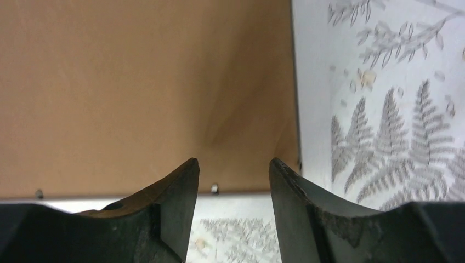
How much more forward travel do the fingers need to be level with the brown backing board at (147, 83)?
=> Still 0.043 m.
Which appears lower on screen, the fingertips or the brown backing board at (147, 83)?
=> The fingertips are lower in the image.
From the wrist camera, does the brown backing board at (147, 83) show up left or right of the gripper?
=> Easy: left.
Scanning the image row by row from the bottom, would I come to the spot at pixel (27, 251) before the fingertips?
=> Yes.
